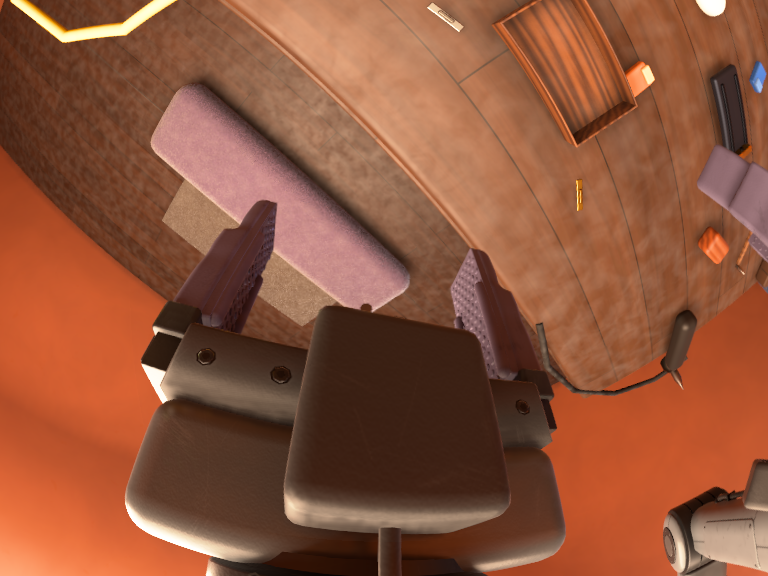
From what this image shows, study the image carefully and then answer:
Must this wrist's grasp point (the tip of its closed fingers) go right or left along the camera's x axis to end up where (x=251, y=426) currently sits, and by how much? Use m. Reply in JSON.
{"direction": "left", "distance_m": 0.019}

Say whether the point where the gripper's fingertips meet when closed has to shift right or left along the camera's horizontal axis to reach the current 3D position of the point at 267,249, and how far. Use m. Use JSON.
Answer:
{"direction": "left", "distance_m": 0.047}

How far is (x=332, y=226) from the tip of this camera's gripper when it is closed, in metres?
1.010

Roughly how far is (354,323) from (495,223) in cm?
41.0

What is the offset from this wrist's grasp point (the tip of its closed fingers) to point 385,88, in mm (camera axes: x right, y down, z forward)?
(8, -200, 153)

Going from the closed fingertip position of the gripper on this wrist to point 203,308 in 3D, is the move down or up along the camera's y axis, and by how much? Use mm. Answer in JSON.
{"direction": "down", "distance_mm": 26}

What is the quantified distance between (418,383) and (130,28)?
50.3cm

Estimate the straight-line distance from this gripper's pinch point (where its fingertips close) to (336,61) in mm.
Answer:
266

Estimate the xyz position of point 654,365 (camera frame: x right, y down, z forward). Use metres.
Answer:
(1.779, 0.510, 1.558)

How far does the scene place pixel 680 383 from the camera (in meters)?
0.591

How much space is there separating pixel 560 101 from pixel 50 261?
2049mm

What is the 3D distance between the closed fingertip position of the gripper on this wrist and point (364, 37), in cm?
27.2

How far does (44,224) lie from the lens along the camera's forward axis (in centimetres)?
102.8

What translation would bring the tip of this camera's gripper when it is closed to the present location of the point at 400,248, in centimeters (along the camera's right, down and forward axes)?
(7.6, -14.6, 119.3)

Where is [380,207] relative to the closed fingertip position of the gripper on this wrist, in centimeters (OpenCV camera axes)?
(-0.7, -29.2, 107.1)

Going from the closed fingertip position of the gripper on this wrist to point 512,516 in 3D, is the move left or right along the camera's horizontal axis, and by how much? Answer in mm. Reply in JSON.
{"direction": "right", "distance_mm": 33}

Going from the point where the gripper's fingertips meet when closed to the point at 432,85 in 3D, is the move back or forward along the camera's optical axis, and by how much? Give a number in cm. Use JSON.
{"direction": "forward", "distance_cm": 15.0}

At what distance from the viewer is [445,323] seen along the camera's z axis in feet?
5.386

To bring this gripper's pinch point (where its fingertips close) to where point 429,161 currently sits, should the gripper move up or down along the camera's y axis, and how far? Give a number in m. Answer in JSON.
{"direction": "up", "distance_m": 0.133}

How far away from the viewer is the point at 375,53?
28.4cm
